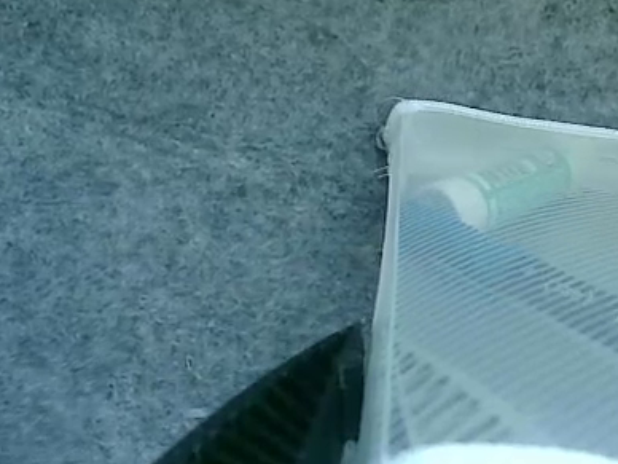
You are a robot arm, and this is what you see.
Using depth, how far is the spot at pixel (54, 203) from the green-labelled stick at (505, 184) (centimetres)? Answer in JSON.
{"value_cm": 15.8}
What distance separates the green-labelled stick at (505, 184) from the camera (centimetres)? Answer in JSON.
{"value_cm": 23.7}
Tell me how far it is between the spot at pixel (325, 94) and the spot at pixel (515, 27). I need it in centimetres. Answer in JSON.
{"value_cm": 7.0}
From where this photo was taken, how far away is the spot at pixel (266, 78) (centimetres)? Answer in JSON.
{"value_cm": 25.6}
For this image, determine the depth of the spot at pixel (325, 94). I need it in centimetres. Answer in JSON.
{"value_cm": 25.4}
